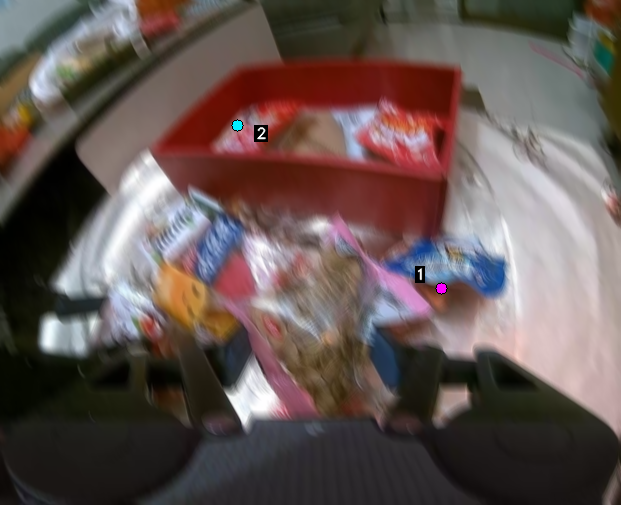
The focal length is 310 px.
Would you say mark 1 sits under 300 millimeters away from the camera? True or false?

true

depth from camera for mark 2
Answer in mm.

356

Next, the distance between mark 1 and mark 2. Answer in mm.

298

